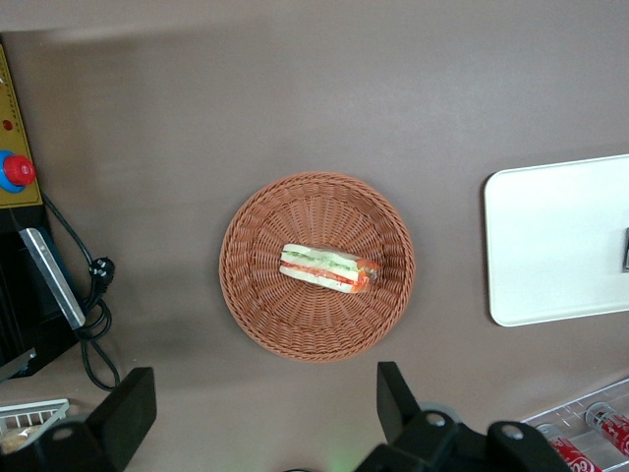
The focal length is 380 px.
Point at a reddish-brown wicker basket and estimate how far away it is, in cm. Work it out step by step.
Position in the image: (256, 295)
Opposite edges: (219, 266), (415, 266)
Apparent size = 415 - 219 = 196 px
Physical size ≈ 29.5 cm
Depth = focal length · physical size / apparent size = 380 · 29.5 / 196 = 57.2 cm
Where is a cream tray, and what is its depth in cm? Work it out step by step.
Position in the image: (550, 256)
Opposite edges: (554, 163), (563, 318)
Apparent size = √((563 - 554)² + (318 - 163)²) = 155 px
Physical size ≈ 26.8 cm
Depth = focal length · physical size / apparent size = 380 · 26.8 / 155 = 65.7 cm
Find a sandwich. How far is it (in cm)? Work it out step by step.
Position in the image: (326, 267)
Opposite edges: (280, 256), (372, 280)
Apparent size = √((372 - 280)² + (280 - 256)²) = 95 px
Physical size ≈ 14.4 cm
Depth = focal length · physical size / apparent size = 380 · 14.4 / 95 = 57.6 cm
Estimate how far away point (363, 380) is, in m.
0.667
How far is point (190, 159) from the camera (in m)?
0.594
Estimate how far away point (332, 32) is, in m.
0.570
